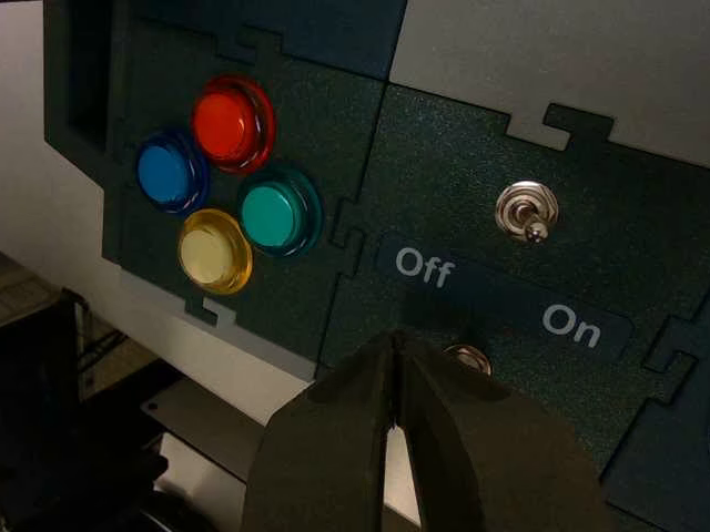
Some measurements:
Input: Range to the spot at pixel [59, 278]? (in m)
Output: approx. 0.360 meters
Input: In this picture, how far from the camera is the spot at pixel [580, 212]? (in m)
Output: approx. 0.126 meters
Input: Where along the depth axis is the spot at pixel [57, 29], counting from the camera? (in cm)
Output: approx. 18.5 centimeters
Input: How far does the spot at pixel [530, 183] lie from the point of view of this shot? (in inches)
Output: approx. 5.0 inches
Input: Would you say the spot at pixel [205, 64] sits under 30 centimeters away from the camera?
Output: yes
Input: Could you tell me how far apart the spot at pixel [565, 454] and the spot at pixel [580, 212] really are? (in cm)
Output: approx. 7.6 centimeters
